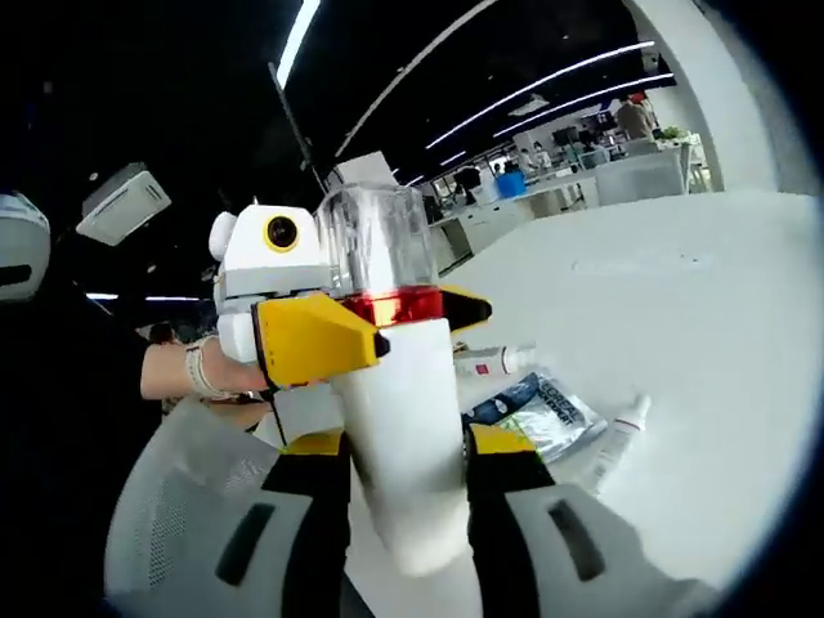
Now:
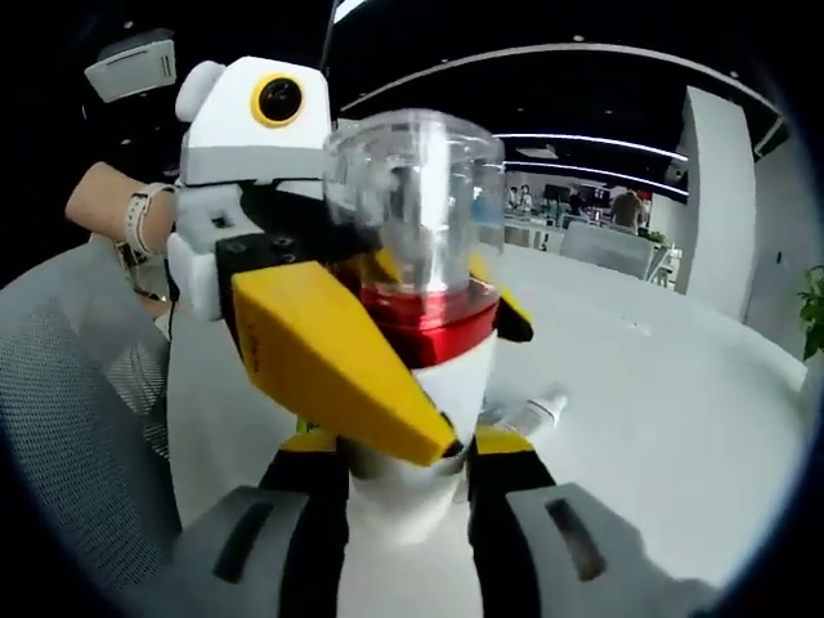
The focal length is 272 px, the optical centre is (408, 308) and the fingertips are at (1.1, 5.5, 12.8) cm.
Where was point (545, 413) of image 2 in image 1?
[631, 428]
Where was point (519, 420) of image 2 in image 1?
[610, 444]
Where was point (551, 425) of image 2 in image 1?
[638, 438]
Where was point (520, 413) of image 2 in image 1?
[611, 437]
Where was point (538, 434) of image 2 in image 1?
[627, 453]
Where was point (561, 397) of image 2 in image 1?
[644, 400]
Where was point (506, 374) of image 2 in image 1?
[592, 389]
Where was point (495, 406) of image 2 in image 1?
[592, 437]
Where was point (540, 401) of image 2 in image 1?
[624, 416]
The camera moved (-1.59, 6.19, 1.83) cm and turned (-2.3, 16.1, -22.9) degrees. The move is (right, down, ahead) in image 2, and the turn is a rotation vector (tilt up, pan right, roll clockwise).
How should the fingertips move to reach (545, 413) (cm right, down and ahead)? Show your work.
Same point in image 1: (631, 428)
Lens distortion: too large to triangulate
Estimated depth ≈ 15.6 cm
Right of the camera ≈ 9.2 cm
Down from the camera ≈ 7.1 cm
Offset = (right, down, depth) - fingertips = (9.2, 7.1, 15.6) - (1.1, 5.5, 12.8) = (8.1, 1.6, 2.8) cm
Would closing now pinch that exact spot? no
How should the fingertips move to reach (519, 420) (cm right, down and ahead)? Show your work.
Same point in image 1: (610, 444)
Lens distortion: too large to triangulate
Estimated depth ≈ 15.3 cm
Right of the camera ≈ 7.1 cm
Down from the camera ≈ 7.2 cm
Offset = (right, down, depth) - fingertips = (7.1, 7.2, 15.3) - (1.1, 5.5, 12.8) = (6.0, 1.7, 2.5) cm
Would closing now pinch that exact spot? no
